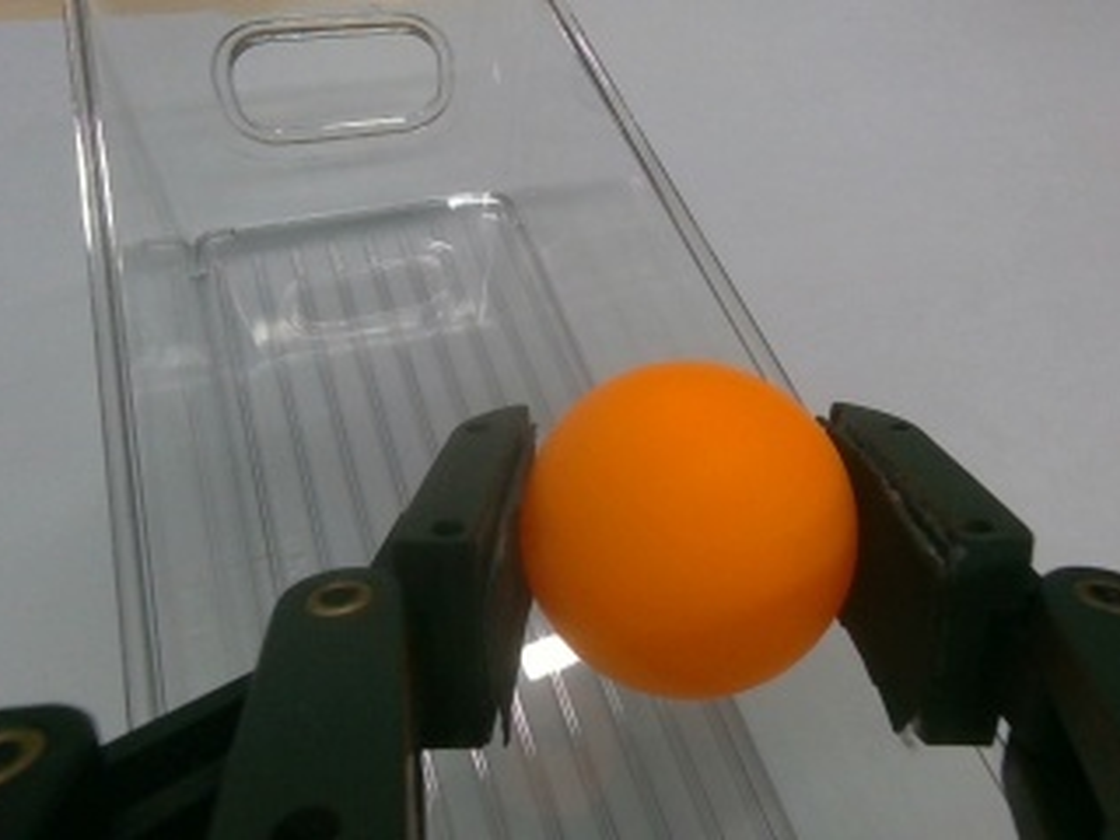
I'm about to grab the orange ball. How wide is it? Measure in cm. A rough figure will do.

4

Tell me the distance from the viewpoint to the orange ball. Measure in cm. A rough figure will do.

7

